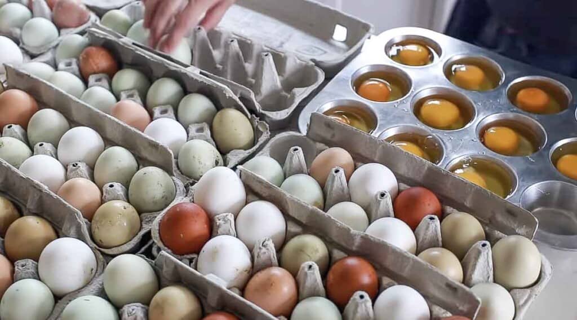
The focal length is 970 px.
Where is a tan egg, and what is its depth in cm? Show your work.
Pixel: (28, 238)
Edges: (5, 252), (49, 224)
Apparent size = sqrt((49 - 5)**2 + (252 - 224)**2) = 52 px
Real size ~ 4.4 cm
Depth = focal length * real size / apparent size = 970 * 4.4 / 52 = 82.1 cm
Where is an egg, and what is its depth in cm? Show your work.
Pixel: (66, 266)
Edges: (43, 281), (90, 248)
Apparent size = sqrt((90 - 43)**2 + (281 - 248)**2) = 57 px
Real size ~ 4.7 cm
Depth = focal length * real size / apparent size = 970 * 4.7 / 57 = 80.0 cm
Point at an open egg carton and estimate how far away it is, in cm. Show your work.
Pixel: (414, 175)
Edges: (280, 134), (550, 270)
Apparent size = sqrt((550 - 280)**2 + (270 - 134)**2) = 302 px
Real size ~ 26.5 cm
Depth = focal length * real size / apparent size = 970 * 26.5 / 302 = 85.1 cm
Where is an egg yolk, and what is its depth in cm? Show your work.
Pixel: (439, 113)
Edges: (419, 111), (460, 115)
Apparent size = sqrt((460 - 419)**2 + (115 - 111)**2) = 41 px
Real size ~ 4.2 cm
Depth = focal length * real size / apparent size = 970 * 4.2 / 41 = 99.4 cm
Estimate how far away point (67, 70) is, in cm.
102.1
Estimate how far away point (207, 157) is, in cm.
90.3
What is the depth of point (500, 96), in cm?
100.8
